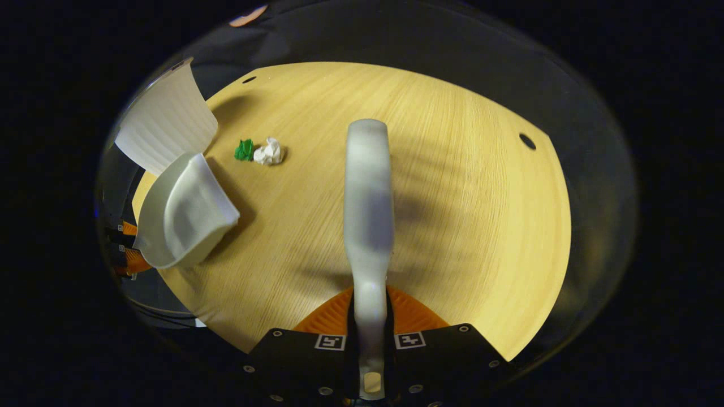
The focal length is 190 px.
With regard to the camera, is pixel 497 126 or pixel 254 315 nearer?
pixel 254 315

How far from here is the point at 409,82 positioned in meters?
0.257

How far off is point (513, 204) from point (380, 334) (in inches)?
9.22

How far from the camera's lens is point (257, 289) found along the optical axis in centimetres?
14.6

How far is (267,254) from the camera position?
0.524ft

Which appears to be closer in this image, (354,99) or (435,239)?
(435,239)

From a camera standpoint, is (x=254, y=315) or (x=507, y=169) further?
(x=507, y=169)

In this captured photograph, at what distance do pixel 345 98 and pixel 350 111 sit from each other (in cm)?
4.1

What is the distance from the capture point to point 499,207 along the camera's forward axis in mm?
179

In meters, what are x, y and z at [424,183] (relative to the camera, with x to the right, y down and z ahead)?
(0.067, -0.030, 0.186)

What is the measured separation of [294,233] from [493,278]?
224 millimetres

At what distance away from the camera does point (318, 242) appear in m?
0.164

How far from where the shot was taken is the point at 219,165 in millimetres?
199

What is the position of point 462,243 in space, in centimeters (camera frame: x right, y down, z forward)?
(10.4, 4.2, 16.5)

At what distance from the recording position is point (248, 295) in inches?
5.64

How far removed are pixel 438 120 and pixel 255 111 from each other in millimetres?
308

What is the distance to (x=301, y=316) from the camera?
0.137 metres

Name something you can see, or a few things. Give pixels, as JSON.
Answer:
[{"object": "small white-backed broom", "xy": [367, 192]}]
